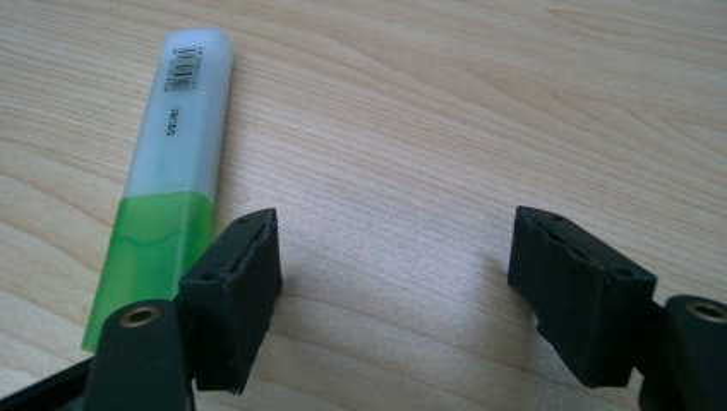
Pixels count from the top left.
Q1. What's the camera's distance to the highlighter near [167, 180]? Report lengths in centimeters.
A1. About 10.6 cm.

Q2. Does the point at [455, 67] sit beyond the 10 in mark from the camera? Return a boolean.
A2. False

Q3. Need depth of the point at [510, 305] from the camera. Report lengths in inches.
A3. 4.1 in, roughly.

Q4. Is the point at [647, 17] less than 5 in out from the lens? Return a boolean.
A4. False

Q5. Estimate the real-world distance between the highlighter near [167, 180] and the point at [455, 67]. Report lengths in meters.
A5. The distance is about 0.116 m.

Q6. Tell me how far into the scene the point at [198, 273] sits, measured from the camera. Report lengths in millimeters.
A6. It's 63 mm away.

